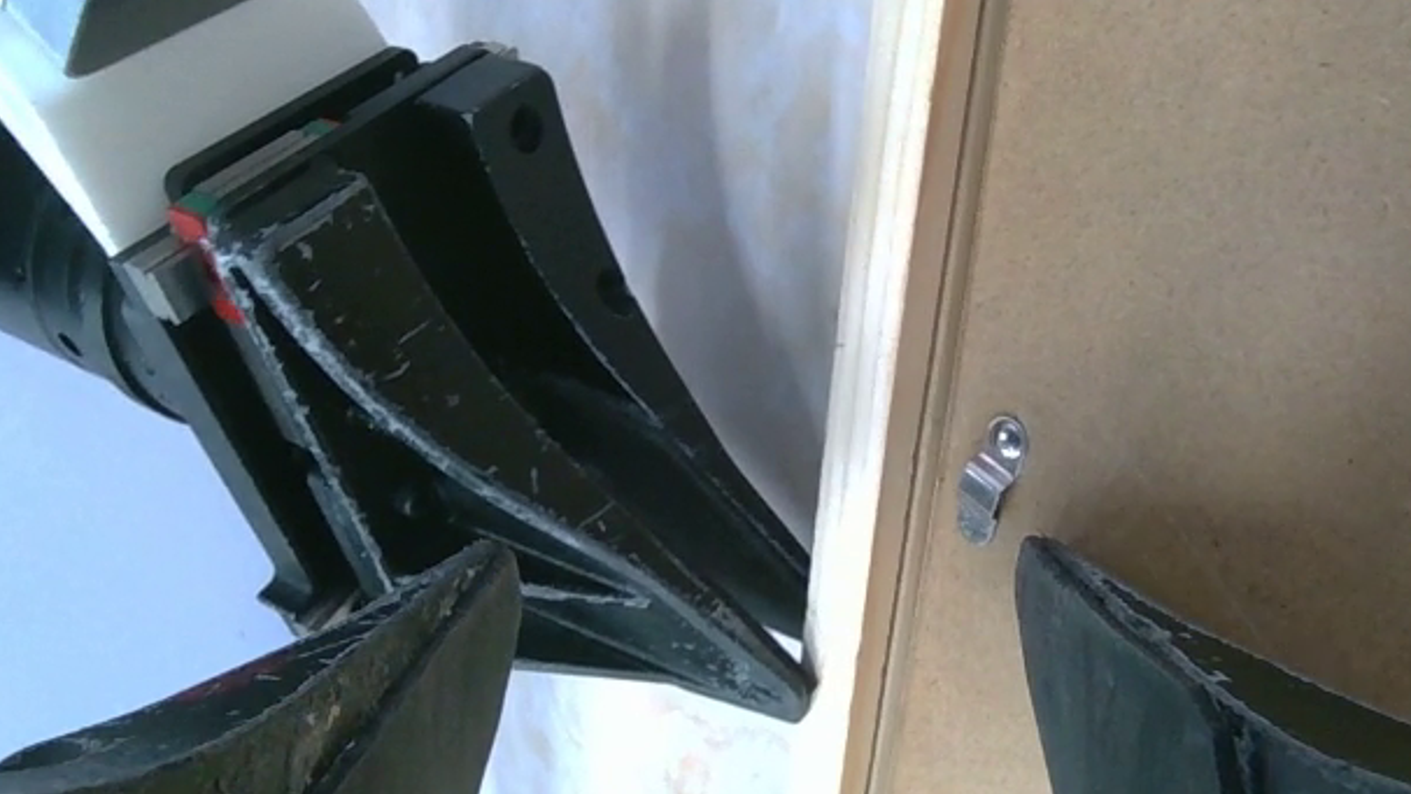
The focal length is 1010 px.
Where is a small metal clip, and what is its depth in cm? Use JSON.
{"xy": [990, 480], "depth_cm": 15.9}
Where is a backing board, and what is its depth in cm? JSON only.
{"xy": [1391, 273], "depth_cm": 11.4}
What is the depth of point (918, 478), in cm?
16.9
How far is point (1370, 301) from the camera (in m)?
0.116
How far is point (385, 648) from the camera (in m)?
0.100
